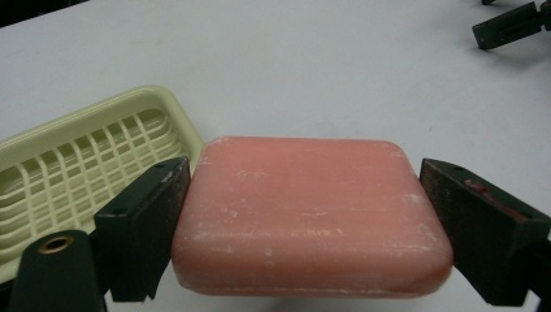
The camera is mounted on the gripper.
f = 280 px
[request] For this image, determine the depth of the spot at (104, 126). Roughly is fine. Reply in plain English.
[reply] 7 in or so.
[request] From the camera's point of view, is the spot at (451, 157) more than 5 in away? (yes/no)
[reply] Yes.
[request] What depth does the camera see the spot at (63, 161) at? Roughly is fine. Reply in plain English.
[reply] I'd say 7 in.
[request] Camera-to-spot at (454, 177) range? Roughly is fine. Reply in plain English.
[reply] 3 in.
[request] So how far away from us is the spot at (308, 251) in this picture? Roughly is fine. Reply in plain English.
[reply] It's about 3 in away.
